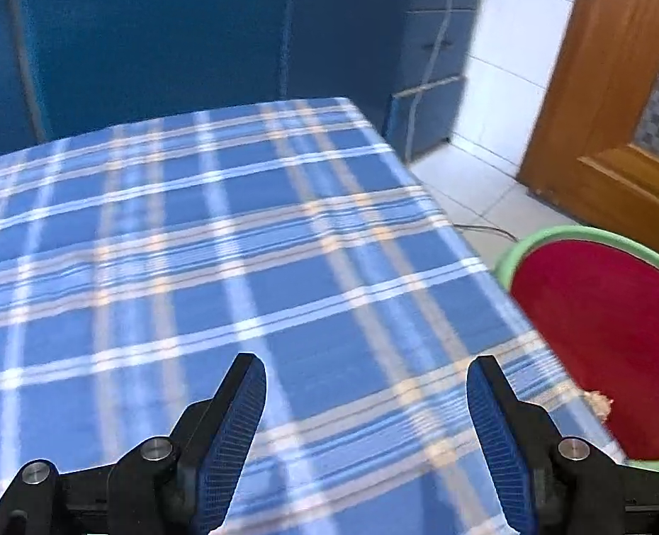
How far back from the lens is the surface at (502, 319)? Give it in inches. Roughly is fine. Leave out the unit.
10
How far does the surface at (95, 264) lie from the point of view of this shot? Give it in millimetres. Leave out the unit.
268
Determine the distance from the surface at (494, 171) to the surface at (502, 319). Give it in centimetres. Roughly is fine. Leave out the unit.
129
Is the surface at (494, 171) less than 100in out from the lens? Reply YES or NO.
YES
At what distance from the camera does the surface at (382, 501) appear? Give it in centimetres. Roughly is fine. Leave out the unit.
18
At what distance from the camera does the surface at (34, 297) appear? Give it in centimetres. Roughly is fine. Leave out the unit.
24
